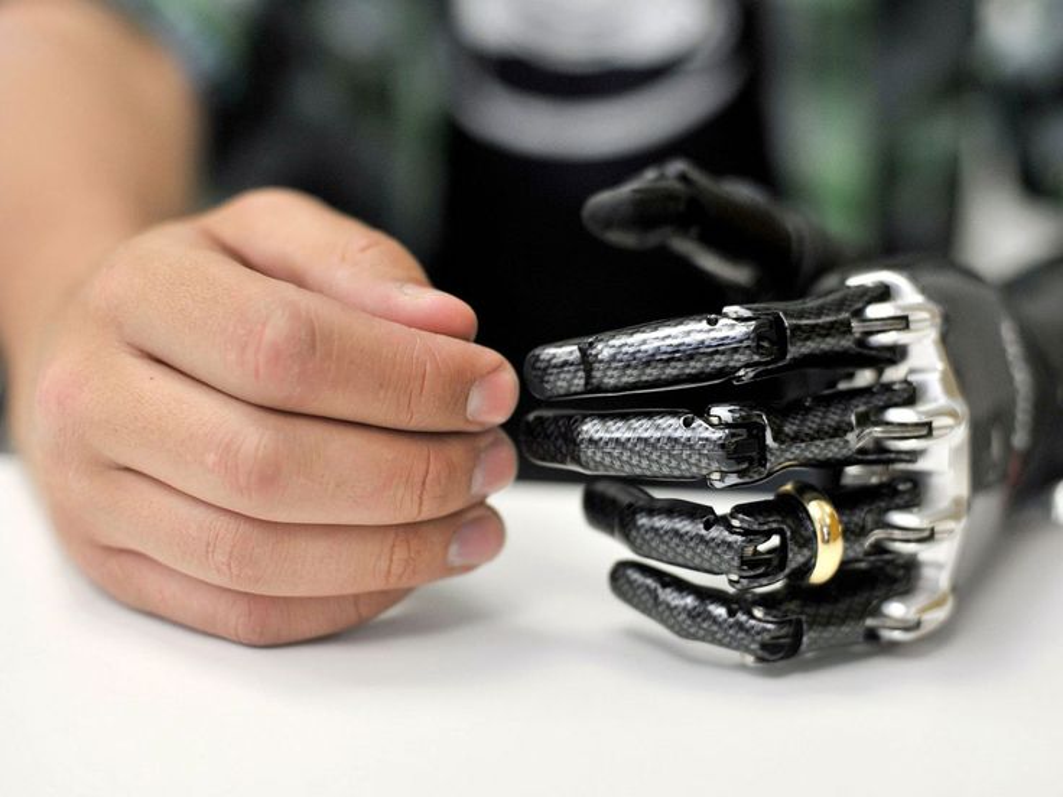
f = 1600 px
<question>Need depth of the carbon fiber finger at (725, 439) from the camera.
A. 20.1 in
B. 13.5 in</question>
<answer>B.</answer>
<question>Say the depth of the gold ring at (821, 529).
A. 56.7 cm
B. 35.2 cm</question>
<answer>B.</answer>
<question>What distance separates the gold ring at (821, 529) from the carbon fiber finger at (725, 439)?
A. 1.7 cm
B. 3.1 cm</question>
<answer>B.</answer>
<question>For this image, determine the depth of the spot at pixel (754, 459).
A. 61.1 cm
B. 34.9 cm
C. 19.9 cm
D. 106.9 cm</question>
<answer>B.</answer>
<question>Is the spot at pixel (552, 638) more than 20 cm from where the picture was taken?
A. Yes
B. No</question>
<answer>A.</answer>
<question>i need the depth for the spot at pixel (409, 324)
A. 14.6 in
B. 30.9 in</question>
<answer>A.</answer>
